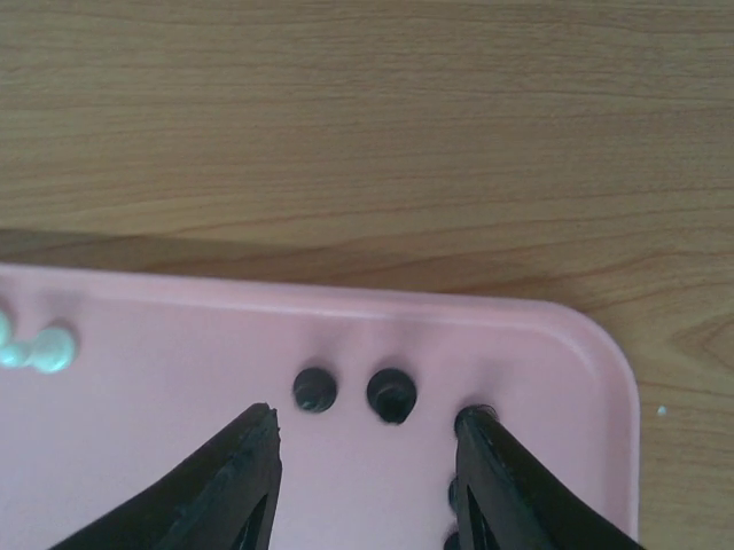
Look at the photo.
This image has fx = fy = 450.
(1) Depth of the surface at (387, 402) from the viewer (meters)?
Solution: About 0.131m.
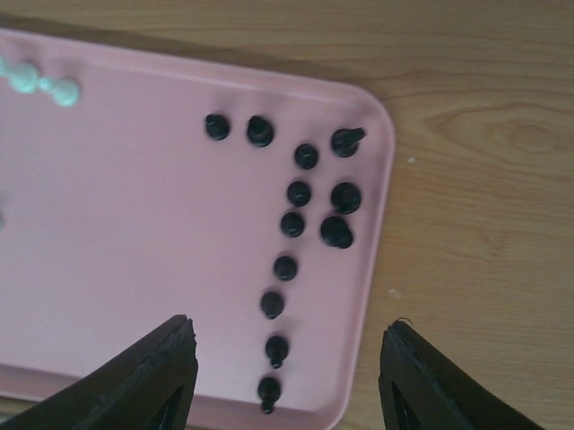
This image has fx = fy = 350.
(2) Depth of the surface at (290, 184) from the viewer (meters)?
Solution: About 0.221m.
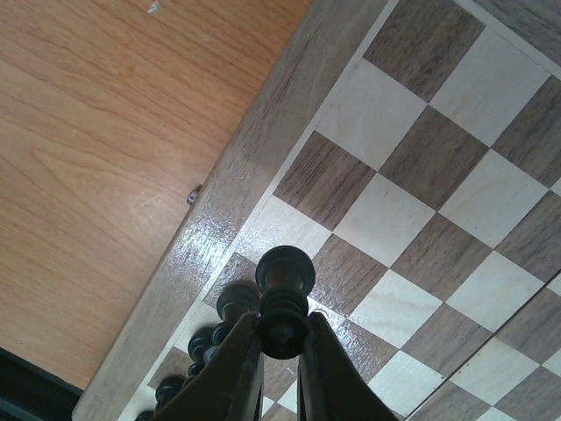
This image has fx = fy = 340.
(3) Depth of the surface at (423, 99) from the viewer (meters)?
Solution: About 0.125m.
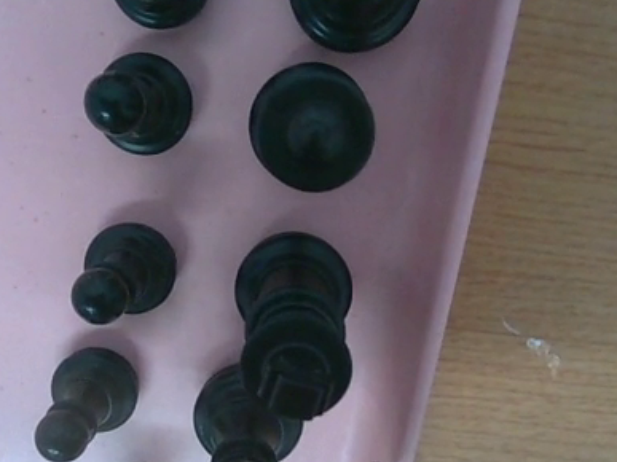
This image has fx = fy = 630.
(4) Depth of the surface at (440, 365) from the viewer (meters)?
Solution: About 0.115m.
